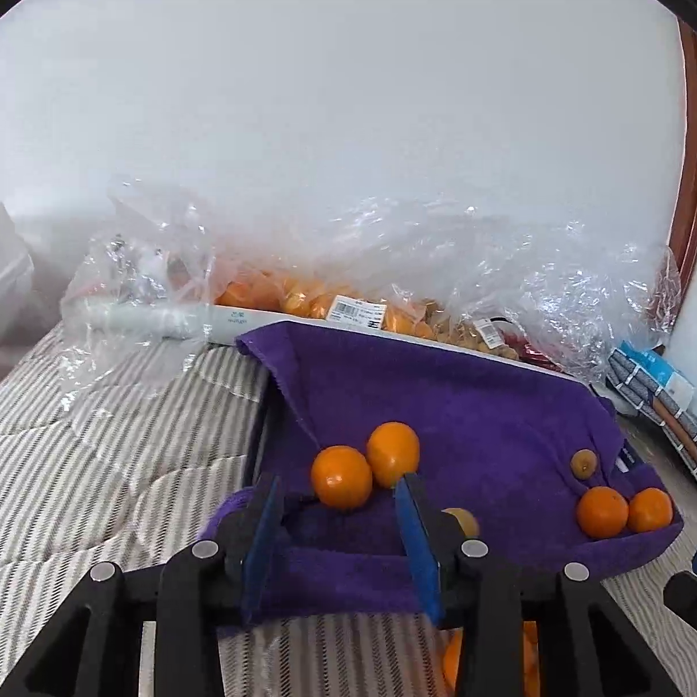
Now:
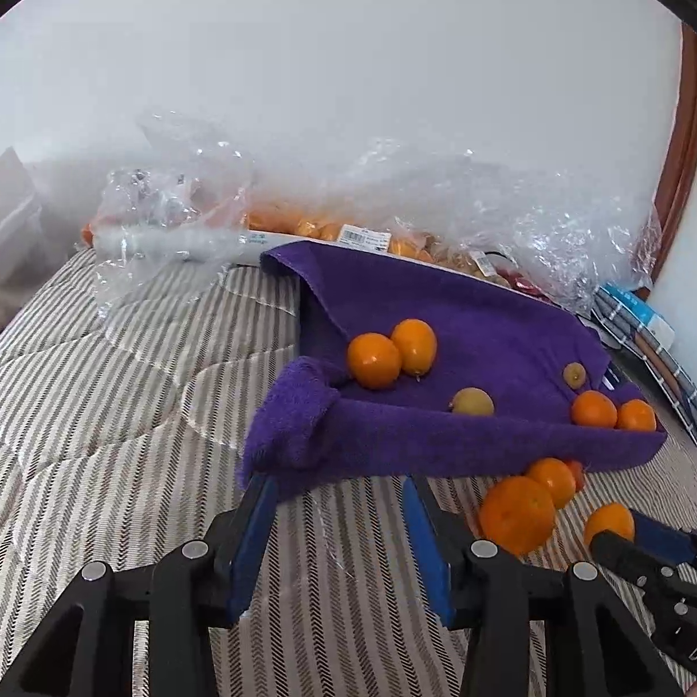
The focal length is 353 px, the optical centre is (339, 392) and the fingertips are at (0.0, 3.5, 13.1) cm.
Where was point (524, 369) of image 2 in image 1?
[527, 460]
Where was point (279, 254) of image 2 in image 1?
[251, 340]
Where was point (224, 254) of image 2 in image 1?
[200, 335]
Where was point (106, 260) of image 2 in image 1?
[73, 344]
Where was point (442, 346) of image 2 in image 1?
[430, 446]
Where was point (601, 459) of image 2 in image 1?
[605, 569]
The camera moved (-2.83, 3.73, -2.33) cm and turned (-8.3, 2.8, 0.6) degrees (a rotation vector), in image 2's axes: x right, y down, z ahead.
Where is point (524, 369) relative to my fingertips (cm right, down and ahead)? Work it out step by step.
Same point in image 1: (527, 460)
Lens distortion: too large to triangulate
Estimated depth ≈ 28.0 cm
Right of the camera ≈ 16.4 cm
Down from the camera ≈ -2.0 cm
From the fingertips = (right, down, depth) − fingertips = (16.4, -2.0, 28.0) − (0.0, 3.5, 13.1) = (16.4, -5.5, 14.9) cm
Between the fingers? no
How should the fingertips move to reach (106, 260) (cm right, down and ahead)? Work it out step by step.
Same point in image 1: (73, 344)
Lens distortion: too large to triangulate
Estimated depth ≈ 20.0 cm
Right of the camera ≈ -16.7 cm
Down from the camera ≈ -9.5 cm
From the fingertips = (right, down, depth) − fingertips = (-16.7, -9.5, 20.0) − (0.0, 3.5, 13.1) = (-16.7, -13.0, 6.9) cm
Between the fingers? no
